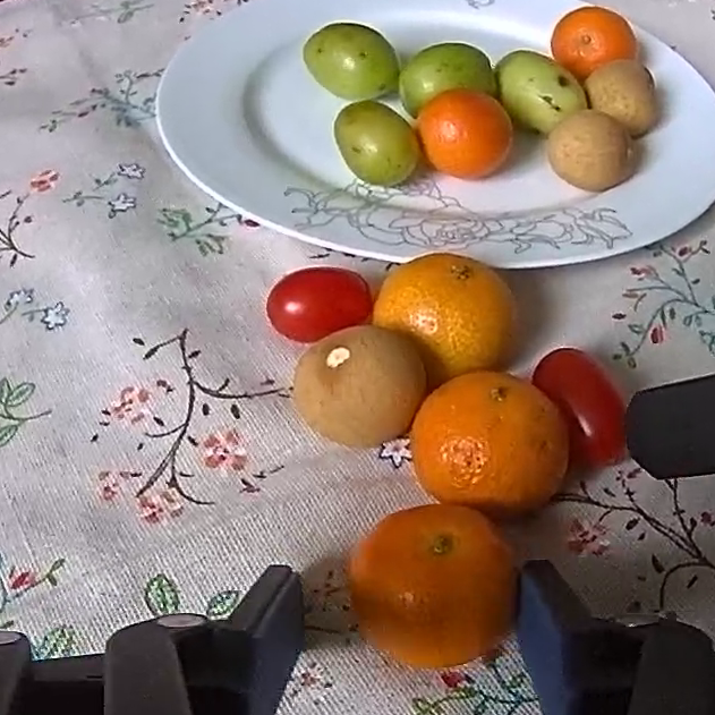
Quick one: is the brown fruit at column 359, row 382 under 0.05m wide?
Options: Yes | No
Yes
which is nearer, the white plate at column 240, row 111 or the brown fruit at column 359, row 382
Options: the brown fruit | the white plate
the brown fruit
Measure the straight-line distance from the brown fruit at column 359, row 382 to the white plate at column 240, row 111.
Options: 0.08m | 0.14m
0.14m
